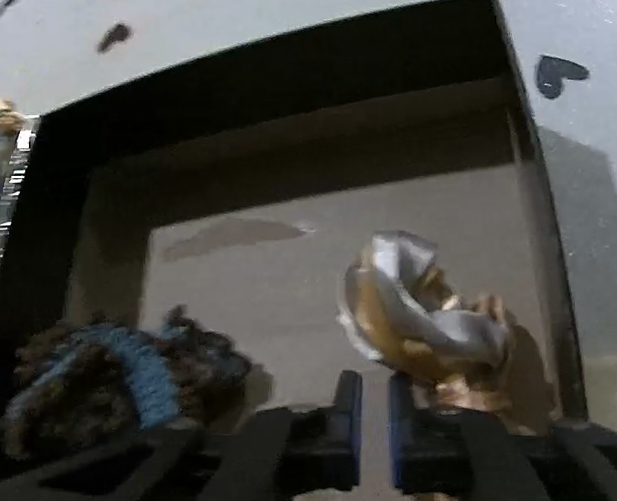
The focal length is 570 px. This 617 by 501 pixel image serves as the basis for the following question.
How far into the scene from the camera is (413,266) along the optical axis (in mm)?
150

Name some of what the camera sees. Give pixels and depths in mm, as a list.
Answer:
- satin gold-and-silver scrunchie [427, 316]: 140 mm

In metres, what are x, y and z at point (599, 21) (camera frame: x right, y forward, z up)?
(0.137, 0.229, 0.111)

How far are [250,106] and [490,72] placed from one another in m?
0.096

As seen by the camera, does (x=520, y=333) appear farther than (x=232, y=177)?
No

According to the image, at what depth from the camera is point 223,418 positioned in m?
0.212

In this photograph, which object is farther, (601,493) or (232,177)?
(232,177)

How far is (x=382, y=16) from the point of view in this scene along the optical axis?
0.597 feet

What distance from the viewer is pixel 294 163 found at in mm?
248

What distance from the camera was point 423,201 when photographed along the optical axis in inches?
8.72

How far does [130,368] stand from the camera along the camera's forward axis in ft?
0.604

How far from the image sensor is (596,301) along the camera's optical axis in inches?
7.18

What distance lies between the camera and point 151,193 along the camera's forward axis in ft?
0.895

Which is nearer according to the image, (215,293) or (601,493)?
(601,493)

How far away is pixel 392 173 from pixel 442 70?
50 millimetres

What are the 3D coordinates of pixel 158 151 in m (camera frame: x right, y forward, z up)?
(-0.070, 0.253, 0.045)

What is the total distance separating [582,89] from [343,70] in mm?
106
